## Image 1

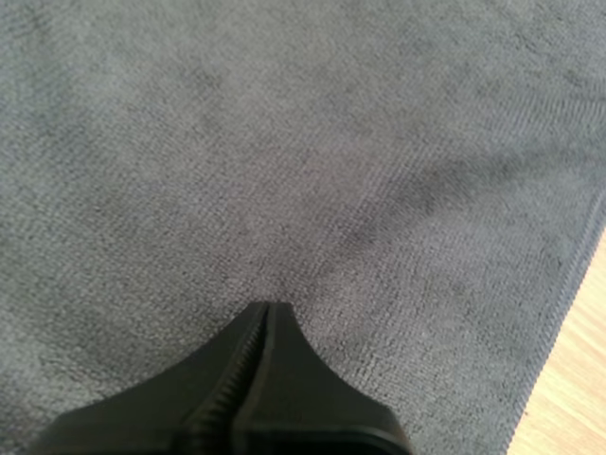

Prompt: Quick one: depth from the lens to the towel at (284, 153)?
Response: 180 millimetres

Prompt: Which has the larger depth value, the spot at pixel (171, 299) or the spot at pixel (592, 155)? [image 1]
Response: the spot at pixel (592, 155)

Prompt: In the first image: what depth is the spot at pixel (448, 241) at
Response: 196 millimetres

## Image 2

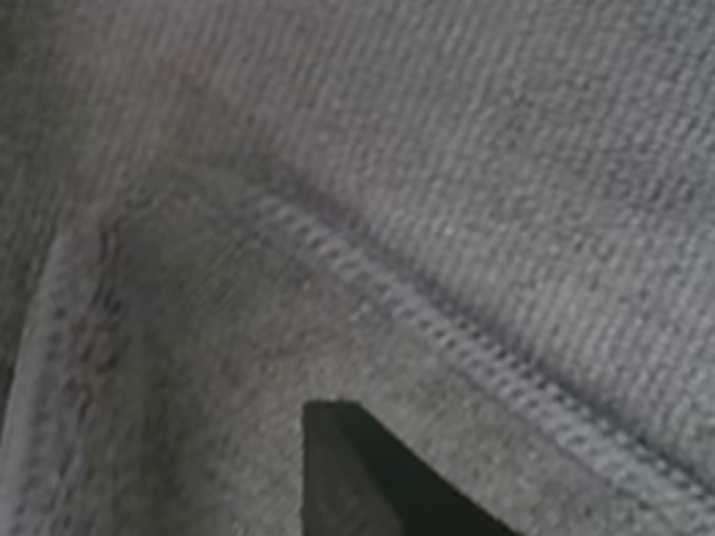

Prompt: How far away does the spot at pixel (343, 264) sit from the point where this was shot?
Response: 159 millimetres

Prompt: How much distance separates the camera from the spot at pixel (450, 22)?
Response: 150 millimetres

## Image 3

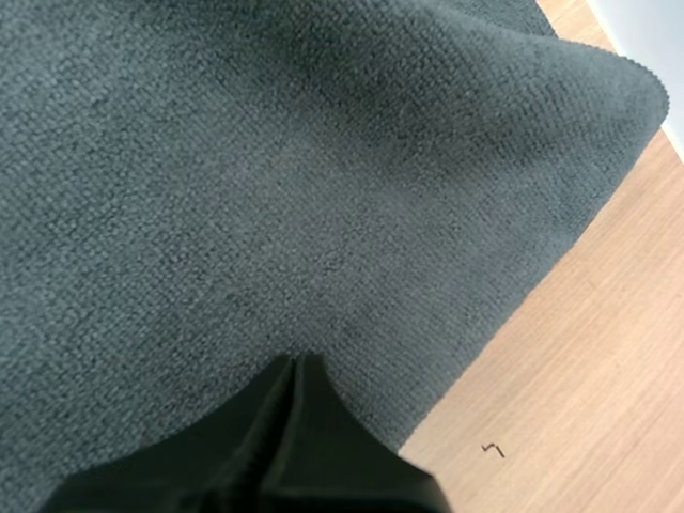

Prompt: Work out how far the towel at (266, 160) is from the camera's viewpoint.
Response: 118 millimetres

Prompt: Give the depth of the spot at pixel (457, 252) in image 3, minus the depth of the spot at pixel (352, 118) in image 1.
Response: -62 millimetres

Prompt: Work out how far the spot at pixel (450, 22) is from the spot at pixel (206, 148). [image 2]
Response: 40 millimetres

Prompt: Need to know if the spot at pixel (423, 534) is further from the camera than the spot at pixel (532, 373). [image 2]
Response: no

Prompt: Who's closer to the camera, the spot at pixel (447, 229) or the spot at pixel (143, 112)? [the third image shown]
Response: the spot at pixel (143, 112)

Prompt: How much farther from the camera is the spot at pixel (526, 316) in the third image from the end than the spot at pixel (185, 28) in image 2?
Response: 45 millimetres

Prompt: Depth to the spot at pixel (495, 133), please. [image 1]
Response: 214 millimetres

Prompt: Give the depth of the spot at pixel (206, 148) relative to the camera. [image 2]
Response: 158 millimetres

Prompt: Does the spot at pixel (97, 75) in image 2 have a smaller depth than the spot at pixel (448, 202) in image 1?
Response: yes

